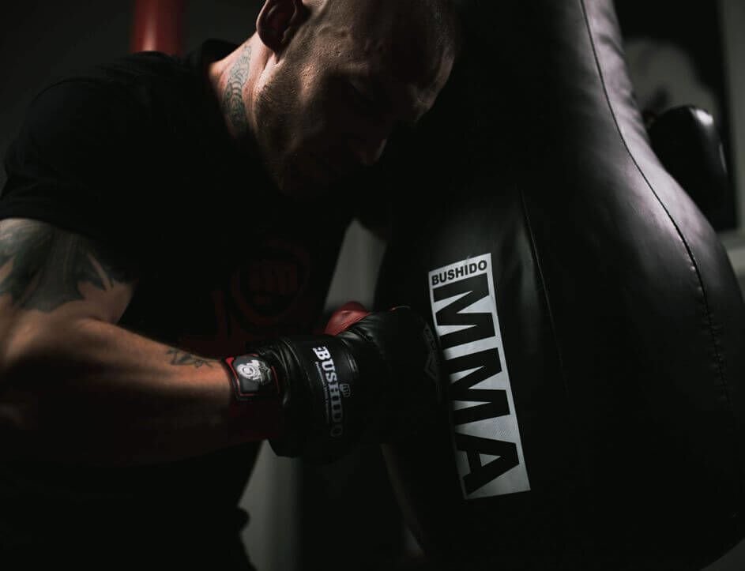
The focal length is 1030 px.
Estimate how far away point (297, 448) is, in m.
1.229
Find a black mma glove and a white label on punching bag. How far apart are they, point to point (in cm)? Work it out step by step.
Black mma glove: at (346, 381), depth ~ 123.1 cm
White label on punching bag: at (476, 379), depth ~ 128.5 cm
Gap in the image plane ~ 16.1 cm
Depth gap = 128.5 - 123.1 = 5.4 cm
Total distance = sqrt(gap in the image plane**2 + depth gap**2) = sqrt(16.1**2 + 5.4**2) = 17.0 cm
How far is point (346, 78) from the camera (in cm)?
134.7
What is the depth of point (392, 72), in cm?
133.4
